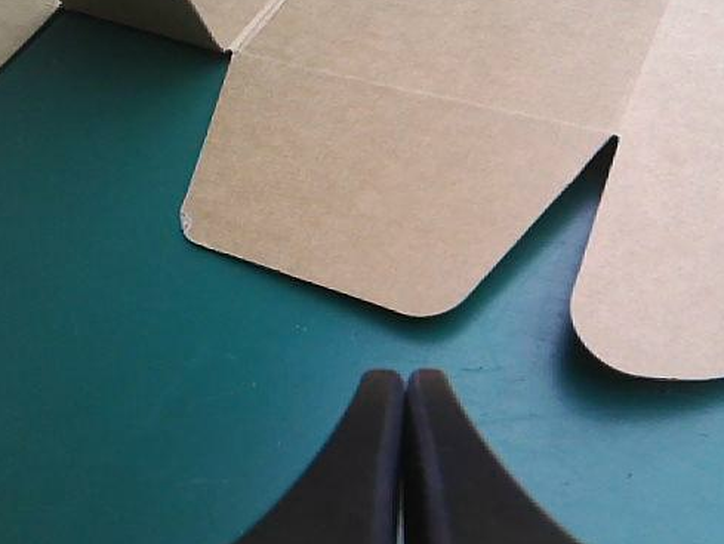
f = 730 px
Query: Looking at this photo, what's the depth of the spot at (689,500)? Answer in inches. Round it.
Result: Depth: 9 in.
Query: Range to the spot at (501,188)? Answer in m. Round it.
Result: Approximately 0.29 m.
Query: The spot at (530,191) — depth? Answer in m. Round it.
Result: Approximately 0.28 m.
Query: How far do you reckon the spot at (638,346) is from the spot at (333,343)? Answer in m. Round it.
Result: Somewhere around 0.10 m.
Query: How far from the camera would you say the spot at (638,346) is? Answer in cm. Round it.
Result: 24 cm or so.
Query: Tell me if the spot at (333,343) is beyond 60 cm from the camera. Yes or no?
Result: no
